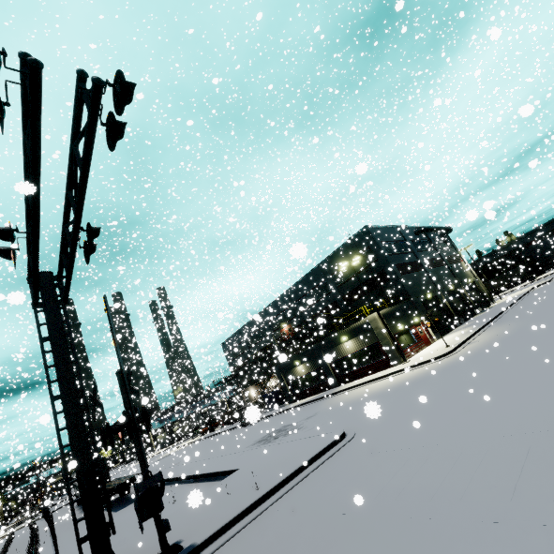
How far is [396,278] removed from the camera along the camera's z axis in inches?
1340

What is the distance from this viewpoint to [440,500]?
5584 mm

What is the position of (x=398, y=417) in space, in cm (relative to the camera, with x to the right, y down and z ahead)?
(481, 559, 1190)

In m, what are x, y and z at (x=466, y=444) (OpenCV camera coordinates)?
(4.54, 4.04, 7.24)

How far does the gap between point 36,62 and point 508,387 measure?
13.8 meters

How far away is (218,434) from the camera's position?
1737 inches

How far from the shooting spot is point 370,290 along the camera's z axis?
36764mm

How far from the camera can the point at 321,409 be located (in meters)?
23.2

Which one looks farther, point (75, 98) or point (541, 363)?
point (541, 363)

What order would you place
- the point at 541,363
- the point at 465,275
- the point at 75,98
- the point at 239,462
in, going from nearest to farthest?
the point at 75,98 → the point at 541,363 → the point at 239,462 → the point at 465,275

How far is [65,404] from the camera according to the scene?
27.2 ft

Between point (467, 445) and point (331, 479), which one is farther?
point (331, 479)

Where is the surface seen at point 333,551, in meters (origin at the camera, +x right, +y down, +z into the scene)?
(1.03, 5.07, 5.46)

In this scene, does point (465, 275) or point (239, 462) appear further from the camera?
point (465, 275)

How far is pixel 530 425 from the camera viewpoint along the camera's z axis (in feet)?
22.4

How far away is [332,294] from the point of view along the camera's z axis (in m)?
41.0

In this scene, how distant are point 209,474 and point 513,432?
15718 millimetres

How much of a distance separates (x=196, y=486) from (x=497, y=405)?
16.6 meters

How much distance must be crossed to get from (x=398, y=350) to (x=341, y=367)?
24.8 ft

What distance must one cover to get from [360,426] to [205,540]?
7772mm

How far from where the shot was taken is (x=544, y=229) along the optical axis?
80097mm

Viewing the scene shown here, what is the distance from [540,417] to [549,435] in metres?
1.05

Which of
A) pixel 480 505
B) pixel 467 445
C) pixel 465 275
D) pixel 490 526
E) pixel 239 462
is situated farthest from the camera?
pixel 465 275
